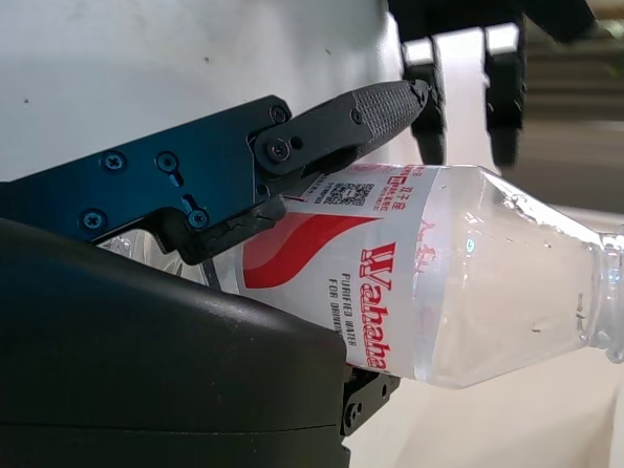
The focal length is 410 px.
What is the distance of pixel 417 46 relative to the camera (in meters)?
0.250

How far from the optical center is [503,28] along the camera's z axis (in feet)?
0.742

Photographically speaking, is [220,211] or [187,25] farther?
[187,25]

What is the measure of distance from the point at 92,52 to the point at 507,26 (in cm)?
21.0

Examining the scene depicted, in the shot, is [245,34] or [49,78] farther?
[245,34]

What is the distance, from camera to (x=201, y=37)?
164 mm

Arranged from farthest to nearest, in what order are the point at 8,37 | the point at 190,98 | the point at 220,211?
1. the point at 190,98
2. the point at 8,37
3. the point at 220,211

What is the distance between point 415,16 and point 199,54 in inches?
5.54

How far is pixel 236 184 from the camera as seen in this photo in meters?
0.080

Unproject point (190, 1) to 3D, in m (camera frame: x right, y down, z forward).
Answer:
(-0.047, -0.089, 0.157)

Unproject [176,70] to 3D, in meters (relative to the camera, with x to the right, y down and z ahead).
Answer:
(-0.052, -0.063, 0.159)

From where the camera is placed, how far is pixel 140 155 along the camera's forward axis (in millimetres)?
72

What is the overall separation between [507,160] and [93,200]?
26.5 cm

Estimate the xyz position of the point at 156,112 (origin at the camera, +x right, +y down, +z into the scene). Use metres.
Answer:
(-0.059, -0.046, 0.156)

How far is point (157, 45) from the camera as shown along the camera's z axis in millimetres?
150

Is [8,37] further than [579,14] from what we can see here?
No

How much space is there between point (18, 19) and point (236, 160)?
0.090 metres

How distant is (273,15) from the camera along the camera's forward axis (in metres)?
0.192

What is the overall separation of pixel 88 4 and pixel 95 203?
0.097 metres

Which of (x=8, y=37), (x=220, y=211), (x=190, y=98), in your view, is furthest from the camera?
(x=190, y=98)

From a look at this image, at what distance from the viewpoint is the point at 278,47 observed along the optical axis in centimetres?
19.9

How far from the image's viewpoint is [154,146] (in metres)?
0.073

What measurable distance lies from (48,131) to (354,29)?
18.4 cm
